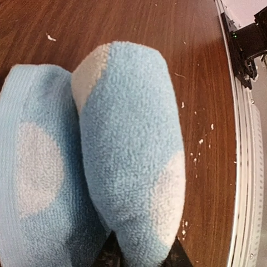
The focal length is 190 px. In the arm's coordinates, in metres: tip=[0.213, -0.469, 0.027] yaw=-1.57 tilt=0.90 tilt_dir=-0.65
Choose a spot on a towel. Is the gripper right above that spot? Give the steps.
Towel: at (124, 144)
Where the gripper would land: (142, 236)
Gap right in the picture ≈ -0.029 m
Gap up in the picture ≈ 0.042 m
Picture right, in the arm's axes = (cos(yaw), sin(yaw)) = (cos(-1.57), sin(-1.57)) = (0.001, -1.000)
Picture up, in the arm's axes = (-sin(yaw), cos(yaw)) = (1.000, 0.001)
Move = gap right × picture right + gap up × picture up = -0.029 × (0.001, -1.000) + 0.042 × (1.000, 0.001) = (0.042, 0.029) m
Target = tip + move = (0.213, -0.469) + (0.042, 0.029) = (0.255, -0.440) m
Distance to move = √(0.042² + 0.029²) = 0.051 m
Lined up (within 0.02 m)? 0.051 ≥ 0.02, so no
